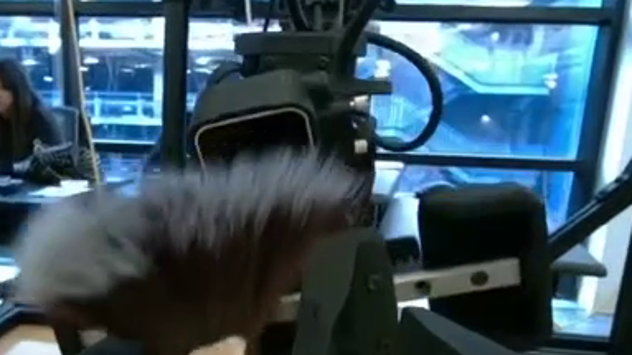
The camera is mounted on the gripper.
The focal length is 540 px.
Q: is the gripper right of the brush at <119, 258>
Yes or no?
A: yes
